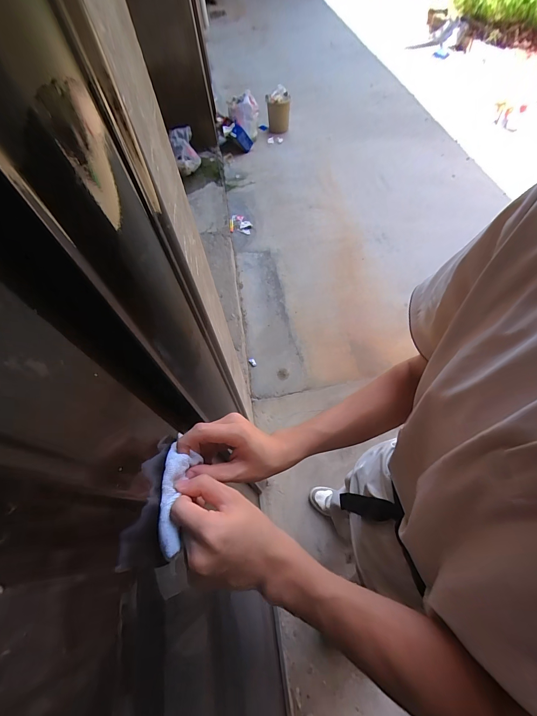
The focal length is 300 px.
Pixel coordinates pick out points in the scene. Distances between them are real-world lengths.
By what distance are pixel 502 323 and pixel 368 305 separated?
1.357 meters

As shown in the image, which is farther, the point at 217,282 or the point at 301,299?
the point at 301,299

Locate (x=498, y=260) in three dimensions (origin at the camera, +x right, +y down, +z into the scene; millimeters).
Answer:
(181, -77, 240)

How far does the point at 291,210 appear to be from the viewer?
1.603 meters

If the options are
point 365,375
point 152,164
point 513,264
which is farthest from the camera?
point 365,375

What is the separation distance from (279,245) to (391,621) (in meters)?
1.567

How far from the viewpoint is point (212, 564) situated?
25.1 centimetres

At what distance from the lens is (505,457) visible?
0.204 meters

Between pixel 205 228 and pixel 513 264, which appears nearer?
pixel 513 264

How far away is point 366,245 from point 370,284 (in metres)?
0.222

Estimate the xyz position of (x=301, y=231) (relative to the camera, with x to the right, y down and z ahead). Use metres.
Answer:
(0.175, -0.671, 1.609)

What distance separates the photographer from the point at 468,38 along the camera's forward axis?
1.639m

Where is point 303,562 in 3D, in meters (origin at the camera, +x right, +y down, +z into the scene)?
(0.034, 0.194, 0.289)

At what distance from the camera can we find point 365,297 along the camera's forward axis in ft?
5.067

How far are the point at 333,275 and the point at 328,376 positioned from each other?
0.551 meters

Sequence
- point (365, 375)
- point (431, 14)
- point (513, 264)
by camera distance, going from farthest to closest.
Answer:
point (431, 14), point (365, 375), point (513, 264)

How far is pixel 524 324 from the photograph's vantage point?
0.718 feet

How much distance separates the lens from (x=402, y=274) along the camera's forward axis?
1.559m

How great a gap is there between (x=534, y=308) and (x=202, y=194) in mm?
1663

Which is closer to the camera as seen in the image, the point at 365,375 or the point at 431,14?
the point at 365,375

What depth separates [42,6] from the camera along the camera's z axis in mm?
142

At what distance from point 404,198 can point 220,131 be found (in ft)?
3.271

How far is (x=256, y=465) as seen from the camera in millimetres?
347
